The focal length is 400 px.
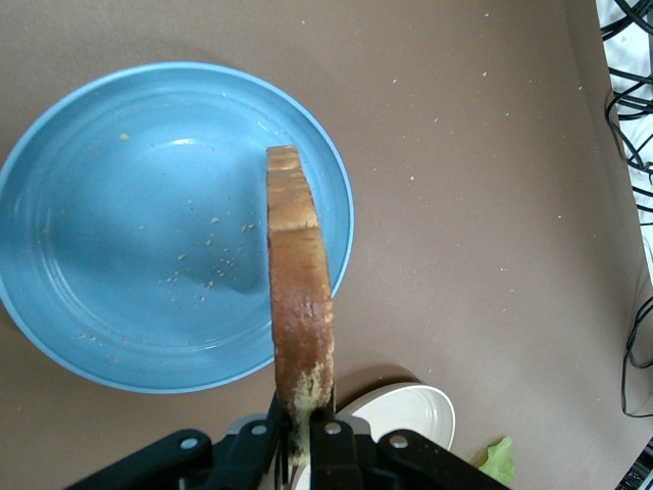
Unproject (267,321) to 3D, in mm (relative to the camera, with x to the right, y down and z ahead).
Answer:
(-44, 51, 284)

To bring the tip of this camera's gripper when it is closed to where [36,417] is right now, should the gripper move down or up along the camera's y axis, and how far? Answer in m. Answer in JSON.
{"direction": "down", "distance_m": 0.041}

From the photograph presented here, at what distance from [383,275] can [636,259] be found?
482 mm

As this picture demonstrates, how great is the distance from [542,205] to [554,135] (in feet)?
0.24

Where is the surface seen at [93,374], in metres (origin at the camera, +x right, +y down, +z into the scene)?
(-0.138, 0.073, 0.229)

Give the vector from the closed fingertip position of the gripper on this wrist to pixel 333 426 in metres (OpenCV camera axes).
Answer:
(0.011, -0.009, -0.045)

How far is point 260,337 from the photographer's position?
0.928 ft

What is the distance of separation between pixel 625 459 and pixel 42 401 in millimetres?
1224

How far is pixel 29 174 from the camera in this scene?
0.615 ft

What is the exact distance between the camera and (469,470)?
0.10 metres

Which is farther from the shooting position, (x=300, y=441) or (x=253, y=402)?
(x=253, y=402)

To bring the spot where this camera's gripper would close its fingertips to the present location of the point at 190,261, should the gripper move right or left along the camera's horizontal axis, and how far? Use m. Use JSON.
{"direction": "left", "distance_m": 0.078}

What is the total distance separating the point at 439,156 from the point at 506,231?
135 millimetres

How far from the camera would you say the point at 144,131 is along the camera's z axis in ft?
0.69

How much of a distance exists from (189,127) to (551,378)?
0.61 metres

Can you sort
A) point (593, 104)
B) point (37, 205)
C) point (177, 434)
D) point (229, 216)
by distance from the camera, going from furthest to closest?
point (593, 104)
point (229, 216)
point (37, 205)
point (177, 434)

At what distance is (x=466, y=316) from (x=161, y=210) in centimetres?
32.8

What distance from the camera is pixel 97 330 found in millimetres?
233

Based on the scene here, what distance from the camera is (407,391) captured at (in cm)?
39.4

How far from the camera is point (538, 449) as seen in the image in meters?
0.66

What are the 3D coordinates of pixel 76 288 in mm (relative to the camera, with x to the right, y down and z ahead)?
(-143, 22, 221)

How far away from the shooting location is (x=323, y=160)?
10.15 inches

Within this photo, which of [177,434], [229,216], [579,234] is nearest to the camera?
[177,434]

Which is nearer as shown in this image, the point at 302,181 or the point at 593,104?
the point at 302,181

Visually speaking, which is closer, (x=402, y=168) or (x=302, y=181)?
(x=302, y=181)

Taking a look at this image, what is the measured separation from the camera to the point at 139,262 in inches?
9.28

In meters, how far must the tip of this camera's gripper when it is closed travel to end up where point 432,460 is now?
0.07
